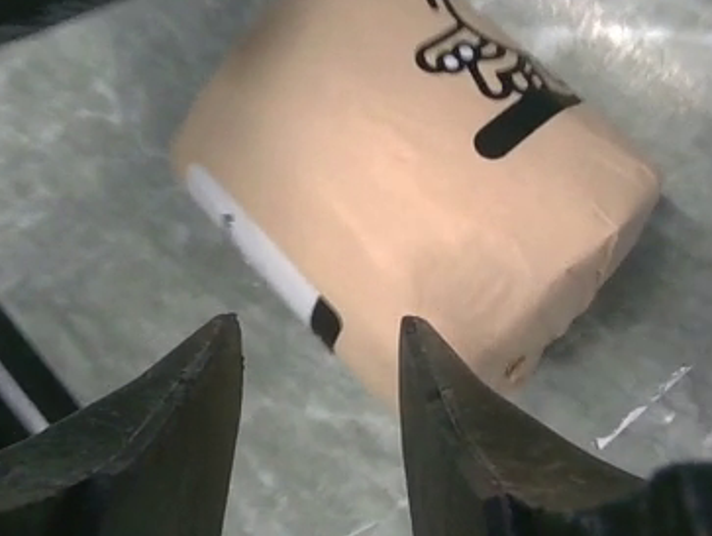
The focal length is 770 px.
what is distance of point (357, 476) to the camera I'd estimate 317 millimeters.
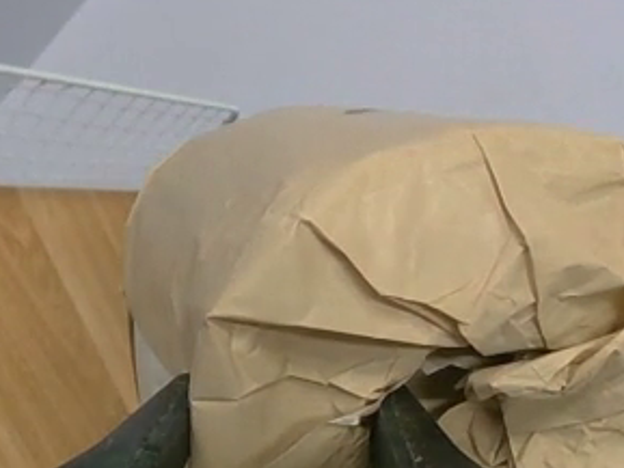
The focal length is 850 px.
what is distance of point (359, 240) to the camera I'd estimate 120 millimeters.
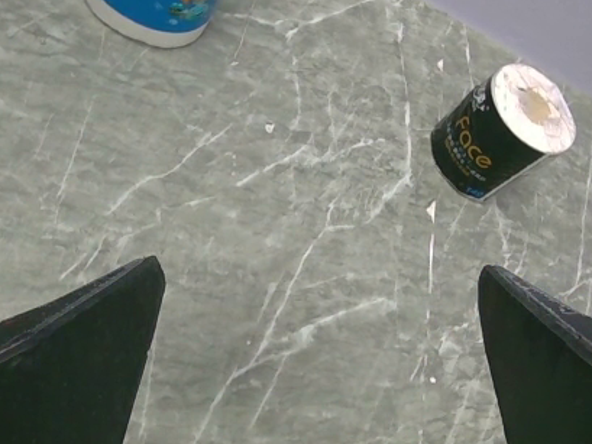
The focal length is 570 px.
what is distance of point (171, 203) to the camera I'd estimate 434 millimeters.
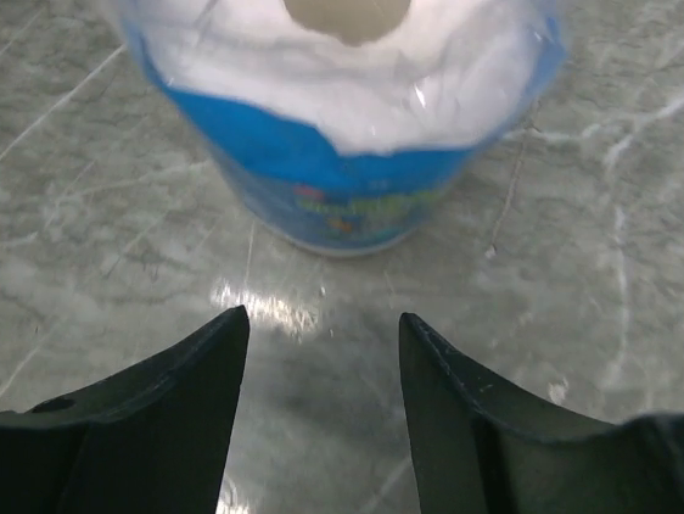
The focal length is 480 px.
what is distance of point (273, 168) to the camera I'd estimate 118 millimeters.
